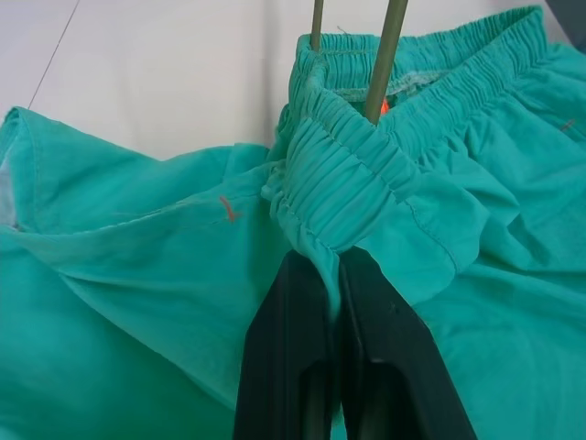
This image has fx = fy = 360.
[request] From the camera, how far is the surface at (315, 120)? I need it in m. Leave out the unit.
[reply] 0.09
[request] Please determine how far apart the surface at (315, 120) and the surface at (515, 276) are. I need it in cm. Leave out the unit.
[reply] 9
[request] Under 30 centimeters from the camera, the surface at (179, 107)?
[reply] Yes
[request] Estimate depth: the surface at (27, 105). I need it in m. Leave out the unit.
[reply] 0.19
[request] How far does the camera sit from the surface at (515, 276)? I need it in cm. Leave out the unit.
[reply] 12
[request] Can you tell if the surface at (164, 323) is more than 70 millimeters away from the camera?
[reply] Yes
